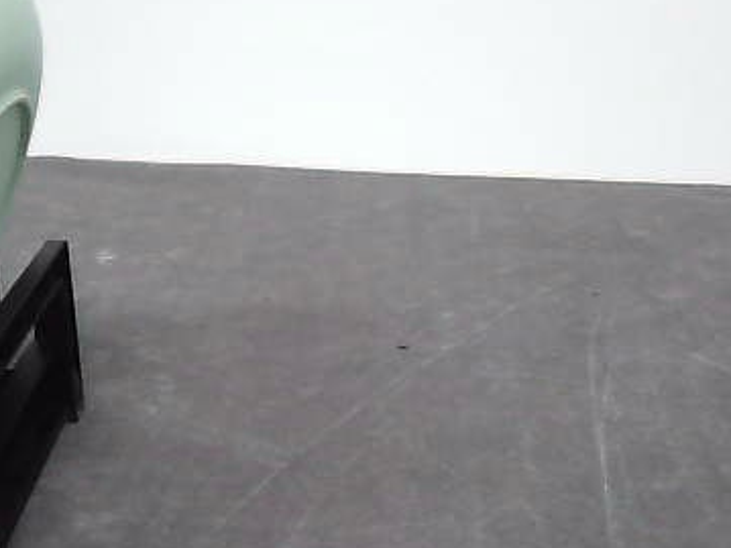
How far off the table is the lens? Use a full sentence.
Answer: The camera is 8.5 inches above the table.
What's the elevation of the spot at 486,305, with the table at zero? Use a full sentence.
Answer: Relative to the table, the height of the spot at 486,305 is 0.0 inches.
